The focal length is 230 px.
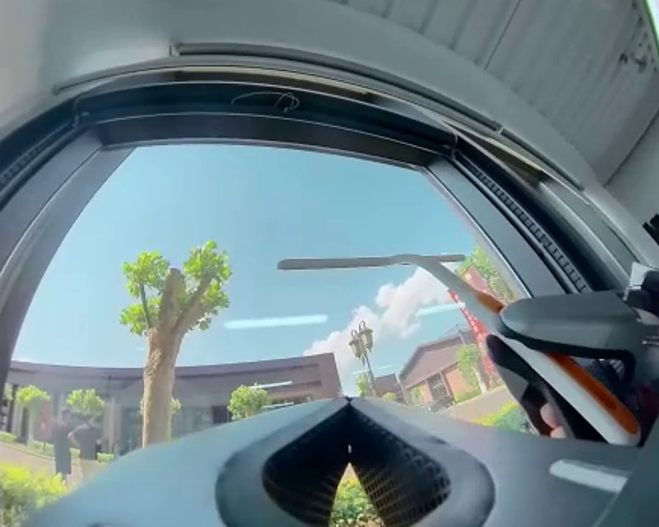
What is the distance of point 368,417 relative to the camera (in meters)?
0.077

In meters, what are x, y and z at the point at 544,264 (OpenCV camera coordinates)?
(0.341, -0.007, 0.278)

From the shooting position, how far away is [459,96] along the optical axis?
1019 mm

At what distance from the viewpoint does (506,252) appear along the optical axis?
0.344m

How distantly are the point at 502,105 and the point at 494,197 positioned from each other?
1.425 meters

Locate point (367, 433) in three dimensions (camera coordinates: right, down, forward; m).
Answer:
(0.015, 0.070, 0.078)

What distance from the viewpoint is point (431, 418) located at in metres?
0.070

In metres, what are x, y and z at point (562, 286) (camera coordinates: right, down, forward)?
(0.351, 0.027, 0.247)

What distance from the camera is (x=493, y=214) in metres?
0.374

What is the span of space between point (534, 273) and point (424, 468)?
1.290 ft

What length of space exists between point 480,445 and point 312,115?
468mm

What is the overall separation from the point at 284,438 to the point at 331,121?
456mm

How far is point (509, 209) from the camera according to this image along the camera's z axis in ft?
1.123

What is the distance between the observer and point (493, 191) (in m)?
0.376

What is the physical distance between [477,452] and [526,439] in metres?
0.019

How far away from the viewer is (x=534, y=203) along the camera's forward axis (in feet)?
1.076

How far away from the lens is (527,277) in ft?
0.990

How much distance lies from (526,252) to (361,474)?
16.07 inches
